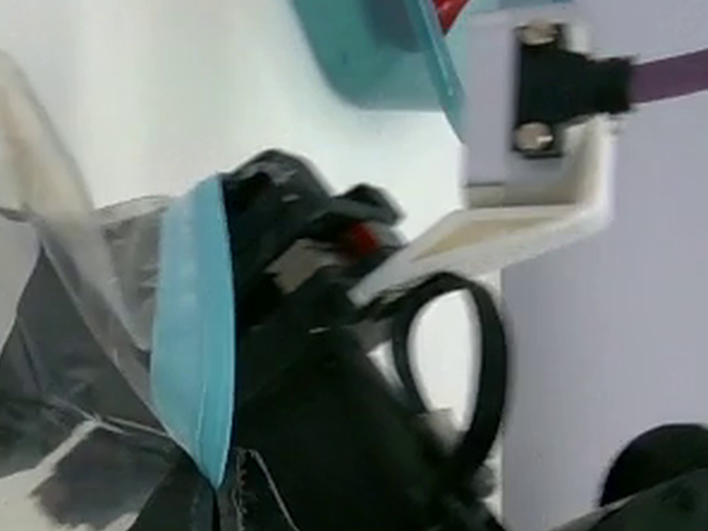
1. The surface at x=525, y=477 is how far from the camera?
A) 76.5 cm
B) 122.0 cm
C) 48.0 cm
A)
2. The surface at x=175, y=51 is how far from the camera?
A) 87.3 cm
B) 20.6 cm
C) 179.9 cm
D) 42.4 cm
D)
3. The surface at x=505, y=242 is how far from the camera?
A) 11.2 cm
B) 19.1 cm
B)
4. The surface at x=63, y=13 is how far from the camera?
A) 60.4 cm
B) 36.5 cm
B)
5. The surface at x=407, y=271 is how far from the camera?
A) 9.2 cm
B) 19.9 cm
B)
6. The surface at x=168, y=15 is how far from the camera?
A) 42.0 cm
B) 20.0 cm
A)
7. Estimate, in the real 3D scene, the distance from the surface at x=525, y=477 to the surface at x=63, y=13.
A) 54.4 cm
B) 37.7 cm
A)
